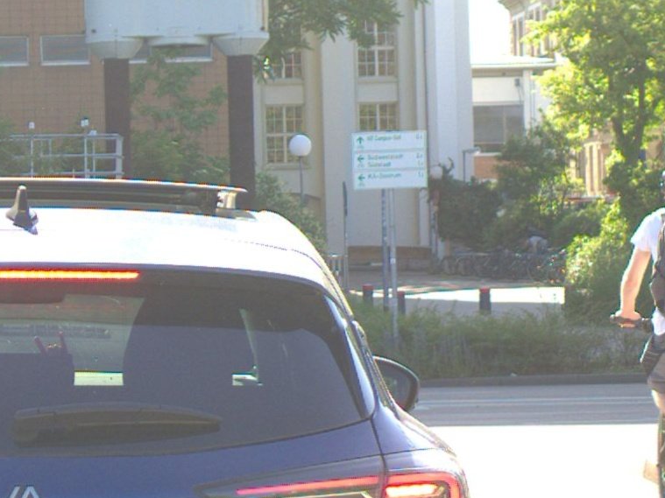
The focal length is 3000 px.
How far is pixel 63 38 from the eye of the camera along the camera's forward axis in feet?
260

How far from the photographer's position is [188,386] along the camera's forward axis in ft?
16.4

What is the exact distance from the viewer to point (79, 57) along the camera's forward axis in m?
79.4

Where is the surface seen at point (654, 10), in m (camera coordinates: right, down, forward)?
(8.09, -5.94, 76.19)

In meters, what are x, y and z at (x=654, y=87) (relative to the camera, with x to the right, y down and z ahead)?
(8.16, -4.08, 76.95)

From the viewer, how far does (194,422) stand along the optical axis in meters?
5.00

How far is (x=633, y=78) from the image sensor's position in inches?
3171

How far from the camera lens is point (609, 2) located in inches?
3021

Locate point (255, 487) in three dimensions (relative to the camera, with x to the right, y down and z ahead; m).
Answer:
(-0.13, 0.39, 4.94)

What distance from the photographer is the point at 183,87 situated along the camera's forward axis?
68417 millimetres

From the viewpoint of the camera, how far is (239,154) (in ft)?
224

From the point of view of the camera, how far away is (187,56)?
2648 inches
